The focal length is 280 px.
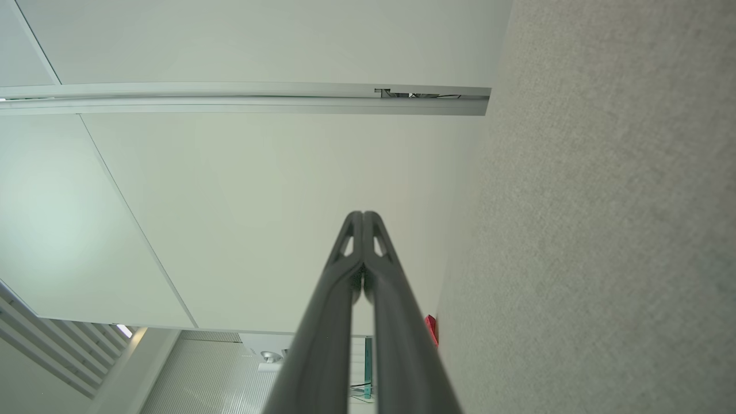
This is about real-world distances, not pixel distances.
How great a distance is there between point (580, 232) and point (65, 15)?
3.057 ft

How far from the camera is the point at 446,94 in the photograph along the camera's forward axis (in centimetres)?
62.2

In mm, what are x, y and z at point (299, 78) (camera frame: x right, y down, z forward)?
(-144, -272, 607)

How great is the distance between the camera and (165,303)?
3.822ft

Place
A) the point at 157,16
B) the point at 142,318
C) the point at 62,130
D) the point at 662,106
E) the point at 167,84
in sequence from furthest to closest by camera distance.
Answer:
1. the point at 142,318
2. the point at 62,130
3. the point at 167,84
4. the point at 157,16
5. the point at 662,106

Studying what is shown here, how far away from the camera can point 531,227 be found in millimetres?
230

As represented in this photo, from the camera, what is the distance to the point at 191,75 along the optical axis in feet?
2.007

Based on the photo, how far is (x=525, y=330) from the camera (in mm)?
235

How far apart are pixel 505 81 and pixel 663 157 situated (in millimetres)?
205

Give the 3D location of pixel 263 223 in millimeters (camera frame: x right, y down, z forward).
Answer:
(-316, 61, 866)

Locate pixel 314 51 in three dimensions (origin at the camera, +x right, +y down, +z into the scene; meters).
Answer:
(-0.105, -0.313, 0.574)

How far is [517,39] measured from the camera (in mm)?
270

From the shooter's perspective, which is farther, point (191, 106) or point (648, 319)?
point (191, 106)

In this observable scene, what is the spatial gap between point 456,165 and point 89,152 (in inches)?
39.11

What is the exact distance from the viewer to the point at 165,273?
3.416 feet

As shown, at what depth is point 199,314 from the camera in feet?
3.909

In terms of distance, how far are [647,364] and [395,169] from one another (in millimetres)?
630

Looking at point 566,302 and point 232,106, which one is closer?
point 566,302

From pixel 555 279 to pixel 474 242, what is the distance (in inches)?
6.56

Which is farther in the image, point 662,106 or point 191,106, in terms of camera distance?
point 191,106

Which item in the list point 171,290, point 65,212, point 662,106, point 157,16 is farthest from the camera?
point 171,290

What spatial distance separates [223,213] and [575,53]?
886mm

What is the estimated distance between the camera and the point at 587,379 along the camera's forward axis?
0.548 ft
